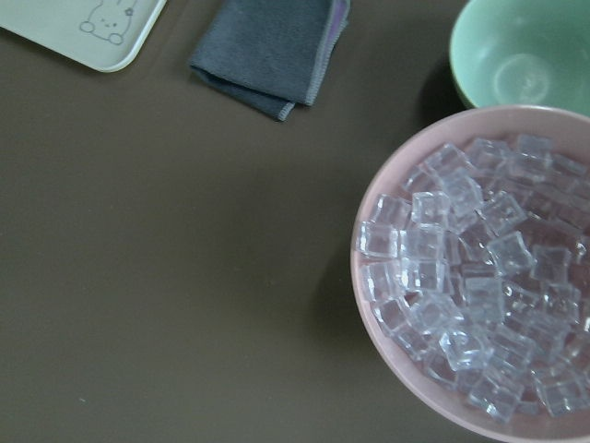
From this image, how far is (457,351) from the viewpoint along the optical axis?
29.0 cm

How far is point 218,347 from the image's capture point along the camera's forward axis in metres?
0.375

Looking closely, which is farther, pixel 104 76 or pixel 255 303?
pixel 104 76

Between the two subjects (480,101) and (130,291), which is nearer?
(480,101)

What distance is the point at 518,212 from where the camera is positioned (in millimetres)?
304

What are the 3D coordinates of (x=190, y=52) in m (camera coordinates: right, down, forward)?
(-0.107, -0.170, 0.432)

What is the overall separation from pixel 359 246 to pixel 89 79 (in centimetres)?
35.6

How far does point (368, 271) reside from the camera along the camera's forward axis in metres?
0.275

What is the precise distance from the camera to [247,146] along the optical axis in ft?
1.320

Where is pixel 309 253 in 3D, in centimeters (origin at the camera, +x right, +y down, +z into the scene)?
(1.2, 2.9, 37.5)

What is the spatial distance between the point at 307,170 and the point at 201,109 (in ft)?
0.410

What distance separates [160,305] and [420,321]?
9.13 inches

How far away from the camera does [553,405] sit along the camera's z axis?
25.0 centimetres

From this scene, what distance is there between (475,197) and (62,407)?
401mm

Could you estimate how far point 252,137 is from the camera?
0.403 m

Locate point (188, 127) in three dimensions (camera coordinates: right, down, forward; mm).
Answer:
(-105, -90, 418)

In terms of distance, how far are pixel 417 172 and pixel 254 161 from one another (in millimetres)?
165

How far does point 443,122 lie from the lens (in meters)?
0.273

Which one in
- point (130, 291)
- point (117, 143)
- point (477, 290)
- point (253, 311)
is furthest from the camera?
point (117, 143)

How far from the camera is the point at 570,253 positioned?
0.298 m

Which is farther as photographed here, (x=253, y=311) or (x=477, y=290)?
(x=253, y=311)

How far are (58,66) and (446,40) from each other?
0.401 metres

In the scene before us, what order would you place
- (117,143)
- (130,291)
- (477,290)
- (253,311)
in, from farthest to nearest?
(117,143)
(130,291)
(253,311)
(477,290)
